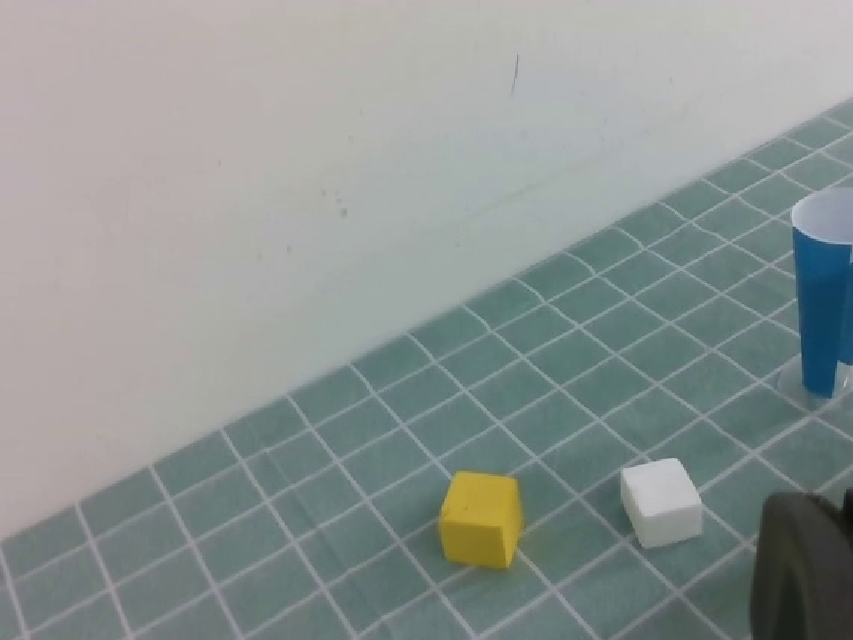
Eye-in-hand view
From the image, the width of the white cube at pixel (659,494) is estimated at 37 mm.
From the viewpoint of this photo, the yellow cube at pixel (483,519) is 480 mm away.
